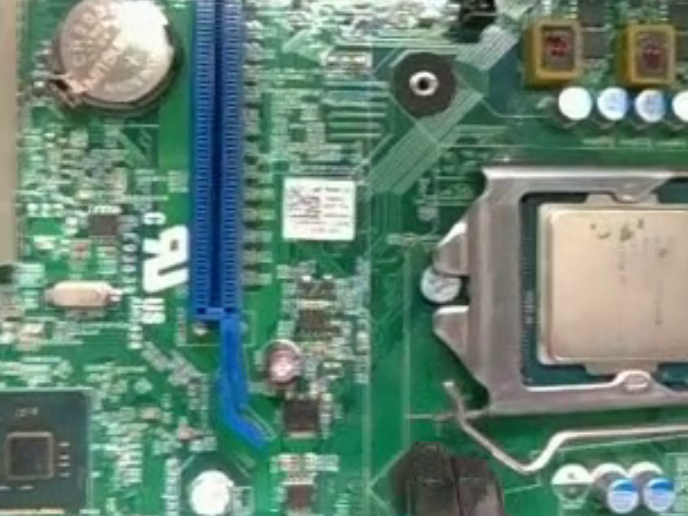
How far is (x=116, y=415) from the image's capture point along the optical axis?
17.0 cm

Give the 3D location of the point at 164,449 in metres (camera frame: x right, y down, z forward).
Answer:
(-0.033, 0.035, 0.171)

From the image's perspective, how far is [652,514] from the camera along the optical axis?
17.6 centimetres

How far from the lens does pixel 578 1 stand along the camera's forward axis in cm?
17.1

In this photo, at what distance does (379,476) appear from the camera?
0.568ft

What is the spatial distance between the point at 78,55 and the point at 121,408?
65 millimetres

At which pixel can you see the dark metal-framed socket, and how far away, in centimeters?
(471, 302), 16.9 centimeters

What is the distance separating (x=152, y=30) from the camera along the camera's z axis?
0.531 feet

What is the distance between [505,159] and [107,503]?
0.324 feet

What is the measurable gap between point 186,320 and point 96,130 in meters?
0.04

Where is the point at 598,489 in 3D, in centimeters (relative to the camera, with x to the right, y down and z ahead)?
(5.0, 4.5, 17.5)

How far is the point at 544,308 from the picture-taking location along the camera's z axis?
6.59 inches

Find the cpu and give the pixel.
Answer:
[618, 286]

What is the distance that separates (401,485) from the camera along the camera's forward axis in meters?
0.17

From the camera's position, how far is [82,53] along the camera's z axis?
161 millimetres

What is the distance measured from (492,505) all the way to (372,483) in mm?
40

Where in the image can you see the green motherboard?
(372, 98)
